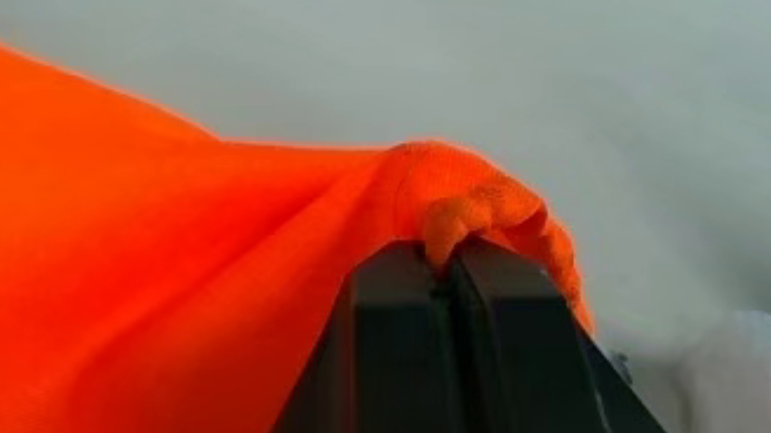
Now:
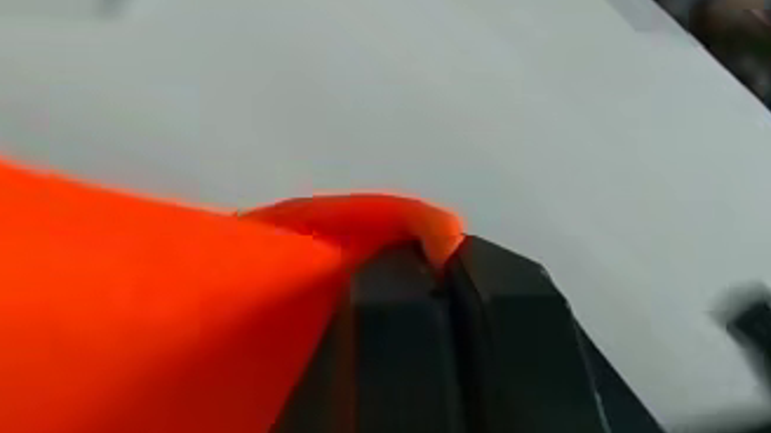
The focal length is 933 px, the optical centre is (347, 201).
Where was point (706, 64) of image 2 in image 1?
out of view
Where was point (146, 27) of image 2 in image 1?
out of view
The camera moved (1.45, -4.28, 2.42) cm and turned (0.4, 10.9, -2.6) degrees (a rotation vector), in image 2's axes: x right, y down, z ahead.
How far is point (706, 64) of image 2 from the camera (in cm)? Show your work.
In image 1: out of view, so can't triangulate
Depth by eye ≈ 66.2 cm
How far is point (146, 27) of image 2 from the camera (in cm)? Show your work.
In image 1: out of view, so can't triangulate
Depth by eye ≈ 29.8 cm
